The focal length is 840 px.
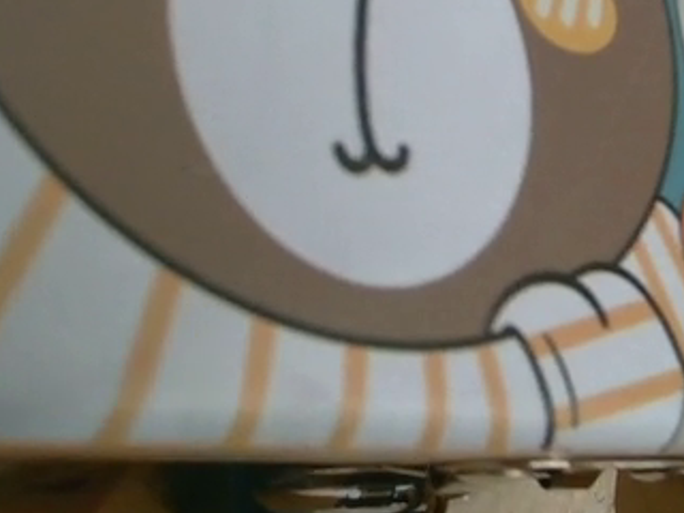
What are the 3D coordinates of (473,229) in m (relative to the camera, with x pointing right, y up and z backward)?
(0.008, 0.002, -0.053)

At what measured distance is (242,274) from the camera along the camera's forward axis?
48 mm

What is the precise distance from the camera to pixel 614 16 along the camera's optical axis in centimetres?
6.1

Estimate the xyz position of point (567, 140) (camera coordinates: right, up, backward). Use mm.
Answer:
(16, 8, -57)

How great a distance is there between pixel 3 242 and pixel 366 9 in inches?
1.01

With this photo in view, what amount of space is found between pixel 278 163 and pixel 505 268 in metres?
0.016

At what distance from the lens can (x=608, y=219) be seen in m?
0.057

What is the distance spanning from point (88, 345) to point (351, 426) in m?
0.015

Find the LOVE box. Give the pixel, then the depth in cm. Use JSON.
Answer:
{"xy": [349, 82], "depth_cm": 5.2}

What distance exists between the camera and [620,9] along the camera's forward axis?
61mm

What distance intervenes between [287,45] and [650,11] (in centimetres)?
3.0

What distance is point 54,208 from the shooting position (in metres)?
0.045

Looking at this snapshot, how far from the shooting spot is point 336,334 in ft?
0.159

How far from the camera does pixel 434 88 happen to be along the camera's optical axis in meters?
0.054

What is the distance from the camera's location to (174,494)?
9.9cm

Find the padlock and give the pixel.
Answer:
(328,496)
